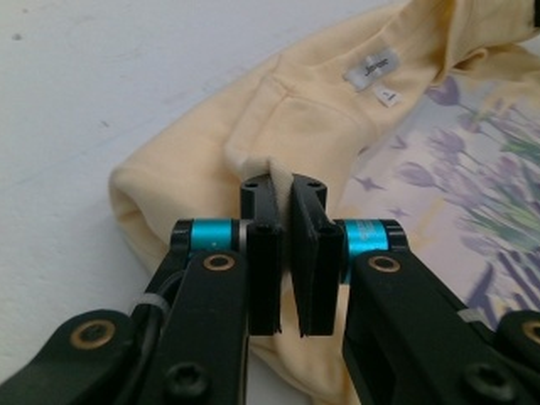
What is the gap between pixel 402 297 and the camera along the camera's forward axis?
2.57 inches

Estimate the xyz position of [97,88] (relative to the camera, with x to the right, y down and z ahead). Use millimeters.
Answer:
(-103, -68, 212)

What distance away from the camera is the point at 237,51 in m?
0.259

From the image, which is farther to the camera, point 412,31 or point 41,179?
point 412,31

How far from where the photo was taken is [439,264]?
7.02 inches

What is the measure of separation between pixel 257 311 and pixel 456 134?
8.41 inches

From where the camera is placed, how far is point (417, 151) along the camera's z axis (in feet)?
0.746

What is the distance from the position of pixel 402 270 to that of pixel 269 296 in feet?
0.100

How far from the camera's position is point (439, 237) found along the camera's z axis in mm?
189

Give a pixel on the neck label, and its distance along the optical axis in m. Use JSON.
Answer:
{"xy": [372, 70], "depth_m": 0.235}

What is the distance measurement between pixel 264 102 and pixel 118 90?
9.3 cm

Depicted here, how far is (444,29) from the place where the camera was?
26.4 cm

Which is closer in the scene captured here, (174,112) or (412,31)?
(174,112)

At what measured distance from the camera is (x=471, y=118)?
0.854 feet

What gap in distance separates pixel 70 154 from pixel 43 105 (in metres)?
0.042

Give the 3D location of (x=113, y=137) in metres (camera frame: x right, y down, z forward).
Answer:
(-0.084, -0.035, 0.192)

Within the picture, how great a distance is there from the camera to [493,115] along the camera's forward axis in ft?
0.881
